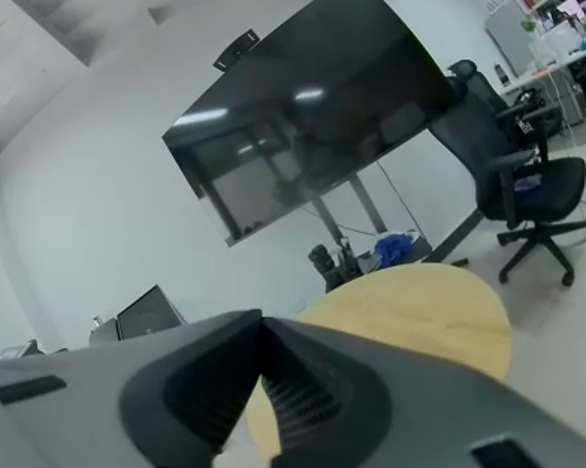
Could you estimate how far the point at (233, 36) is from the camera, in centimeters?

108.9 centimeters

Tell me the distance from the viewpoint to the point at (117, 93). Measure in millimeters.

1004 millimeters

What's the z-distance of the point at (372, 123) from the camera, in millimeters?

743 millimeters

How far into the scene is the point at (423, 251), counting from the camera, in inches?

30.8 inches

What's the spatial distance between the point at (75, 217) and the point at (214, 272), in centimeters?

101.2 centimeters

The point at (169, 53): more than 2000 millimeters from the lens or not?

nope

